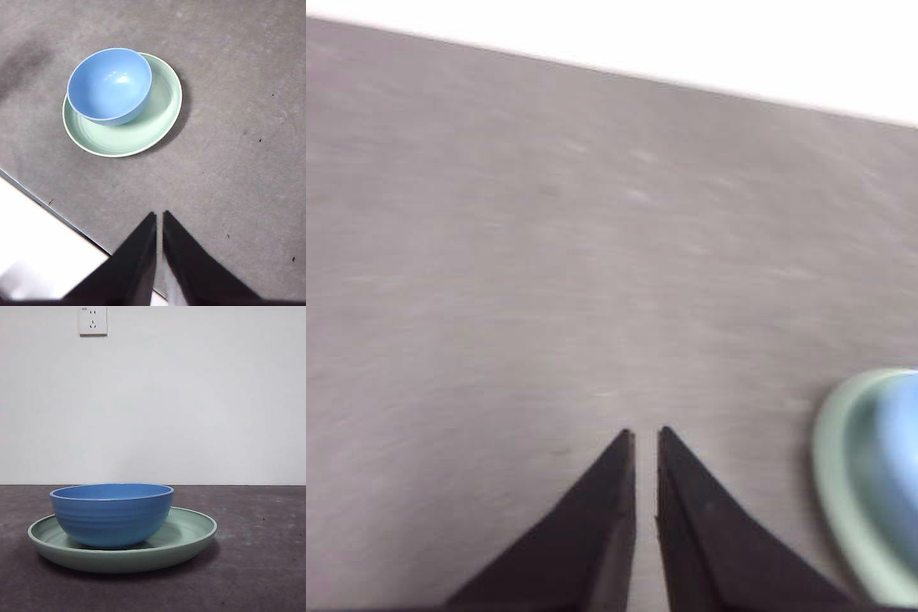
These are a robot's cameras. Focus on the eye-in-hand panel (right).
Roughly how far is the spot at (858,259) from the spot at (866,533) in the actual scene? 26.9 centimeters
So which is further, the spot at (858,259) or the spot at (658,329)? the spot at (858,259)
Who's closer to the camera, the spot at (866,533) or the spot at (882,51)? the spot at (866,533)
